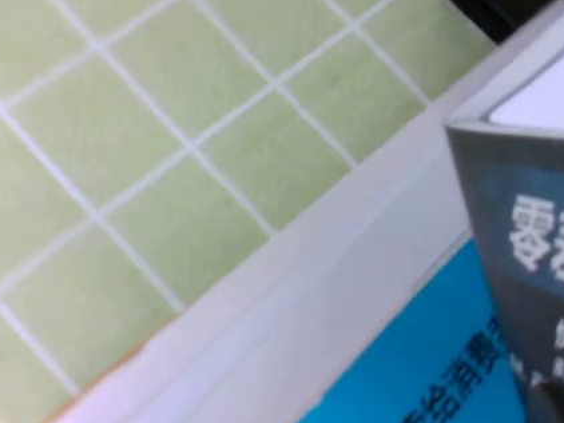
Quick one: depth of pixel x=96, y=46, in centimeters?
29.0
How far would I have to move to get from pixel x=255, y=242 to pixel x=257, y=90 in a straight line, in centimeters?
5.8
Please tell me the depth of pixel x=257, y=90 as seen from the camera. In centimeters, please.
29.3
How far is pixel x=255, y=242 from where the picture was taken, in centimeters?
27.3
